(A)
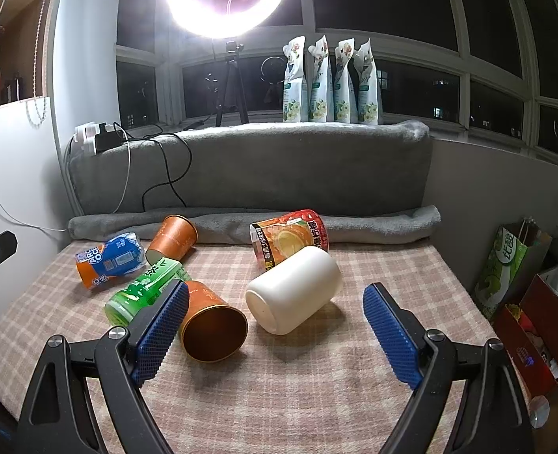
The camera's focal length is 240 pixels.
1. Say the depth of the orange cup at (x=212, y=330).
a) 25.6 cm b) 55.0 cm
a)
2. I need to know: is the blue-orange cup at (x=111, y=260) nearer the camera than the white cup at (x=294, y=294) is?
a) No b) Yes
a)
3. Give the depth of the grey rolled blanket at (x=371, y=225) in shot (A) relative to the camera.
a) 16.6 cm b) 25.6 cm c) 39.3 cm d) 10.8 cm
c)
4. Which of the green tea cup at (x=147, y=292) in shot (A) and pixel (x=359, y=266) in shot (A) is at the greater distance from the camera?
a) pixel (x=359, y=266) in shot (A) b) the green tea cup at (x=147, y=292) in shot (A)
a)
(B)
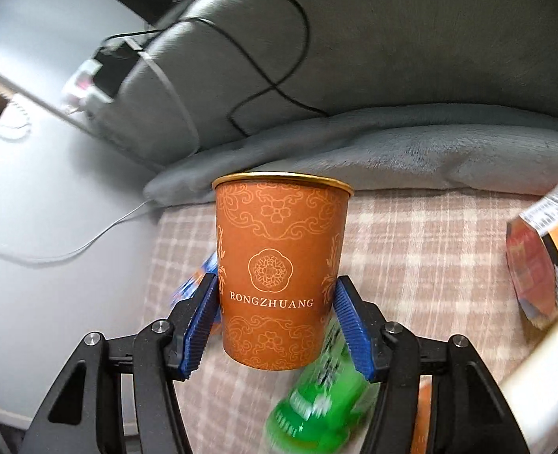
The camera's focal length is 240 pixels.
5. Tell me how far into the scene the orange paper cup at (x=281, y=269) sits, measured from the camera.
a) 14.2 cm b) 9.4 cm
b)
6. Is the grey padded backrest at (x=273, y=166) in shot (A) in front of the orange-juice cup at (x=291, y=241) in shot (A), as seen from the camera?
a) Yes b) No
b)
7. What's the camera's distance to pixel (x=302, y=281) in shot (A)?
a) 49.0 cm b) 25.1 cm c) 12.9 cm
b)
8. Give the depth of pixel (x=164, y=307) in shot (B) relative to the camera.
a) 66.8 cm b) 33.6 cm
b)
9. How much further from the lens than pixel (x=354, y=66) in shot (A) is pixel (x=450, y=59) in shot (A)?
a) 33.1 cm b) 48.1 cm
a)
